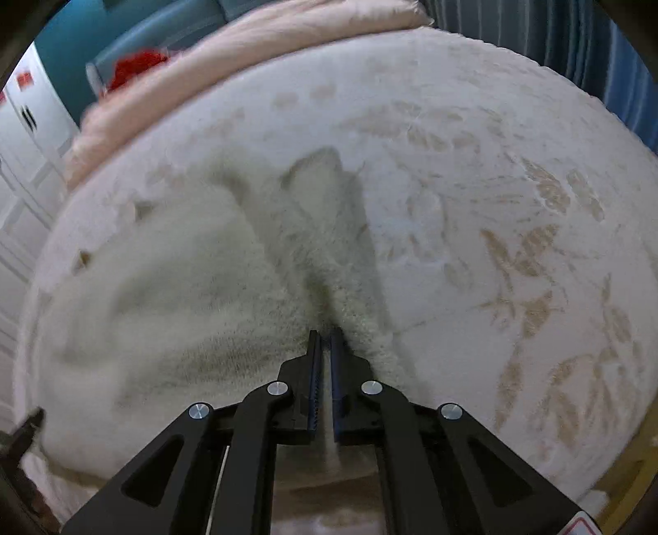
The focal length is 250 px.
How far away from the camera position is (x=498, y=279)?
127 millimetres

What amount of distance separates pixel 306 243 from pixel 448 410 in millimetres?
120

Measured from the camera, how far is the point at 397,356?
0.121 m

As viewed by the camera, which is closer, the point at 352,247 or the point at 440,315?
the point at 440,315

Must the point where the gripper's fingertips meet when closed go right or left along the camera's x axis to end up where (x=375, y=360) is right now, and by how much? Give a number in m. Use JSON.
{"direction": "right", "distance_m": 0.021}

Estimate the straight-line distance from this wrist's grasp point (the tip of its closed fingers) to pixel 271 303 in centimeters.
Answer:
4.0

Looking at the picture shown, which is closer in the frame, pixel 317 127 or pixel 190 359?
pixel 190 359

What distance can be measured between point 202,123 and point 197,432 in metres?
0.511

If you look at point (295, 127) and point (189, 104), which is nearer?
point (295, 127)

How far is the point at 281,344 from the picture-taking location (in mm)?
123

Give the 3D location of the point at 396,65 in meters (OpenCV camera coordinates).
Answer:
(0.129, -0.420, 0.362)

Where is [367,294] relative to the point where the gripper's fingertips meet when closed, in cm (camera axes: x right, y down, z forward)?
(1.9, -2.7, 1.0)

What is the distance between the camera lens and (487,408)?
95 millimetres

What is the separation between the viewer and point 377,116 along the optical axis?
9.68 inches

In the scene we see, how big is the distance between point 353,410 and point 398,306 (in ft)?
0.243

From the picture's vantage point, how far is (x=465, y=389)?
104 millimetres

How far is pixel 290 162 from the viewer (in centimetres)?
22.4

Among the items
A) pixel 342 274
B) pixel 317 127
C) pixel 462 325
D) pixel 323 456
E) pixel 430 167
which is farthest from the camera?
pixel 317 127

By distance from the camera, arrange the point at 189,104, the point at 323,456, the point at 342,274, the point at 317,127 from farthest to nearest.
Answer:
the point at 189,104, the point at 317,127, the point at 342,274, the point at 323,456

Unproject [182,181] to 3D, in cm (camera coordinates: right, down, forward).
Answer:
(-18.2, -11.7, 25.8)

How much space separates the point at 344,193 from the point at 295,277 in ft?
0.271

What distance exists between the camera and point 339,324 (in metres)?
0.127

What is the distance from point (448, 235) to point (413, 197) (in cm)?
4.1

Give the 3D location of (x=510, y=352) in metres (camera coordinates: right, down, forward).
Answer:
(0.095, 0.040, 0.105)

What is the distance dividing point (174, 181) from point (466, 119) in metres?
0.364

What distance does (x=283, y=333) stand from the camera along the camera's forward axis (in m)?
0.125

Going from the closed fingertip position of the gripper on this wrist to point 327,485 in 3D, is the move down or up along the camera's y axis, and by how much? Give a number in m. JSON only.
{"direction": "down", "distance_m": 0.065}
